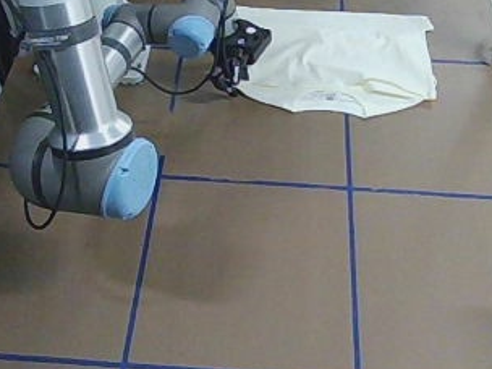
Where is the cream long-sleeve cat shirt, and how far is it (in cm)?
(358, 63), 144.9 cm
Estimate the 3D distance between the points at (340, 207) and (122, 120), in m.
0.554
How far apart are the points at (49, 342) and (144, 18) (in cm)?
60.6
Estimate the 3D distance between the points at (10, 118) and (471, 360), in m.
1.059
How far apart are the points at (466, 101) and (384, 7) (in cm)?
36.7
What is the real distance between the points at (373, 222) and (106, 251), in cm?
52.8
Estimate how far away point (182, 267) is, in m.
1.128
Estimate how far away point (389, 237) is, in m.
1.169
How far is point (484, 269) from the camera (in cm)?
113.1
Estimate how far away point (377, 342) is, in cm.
104.3
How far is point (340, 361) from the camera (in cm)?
102.6
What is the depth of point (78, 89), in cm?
74.9
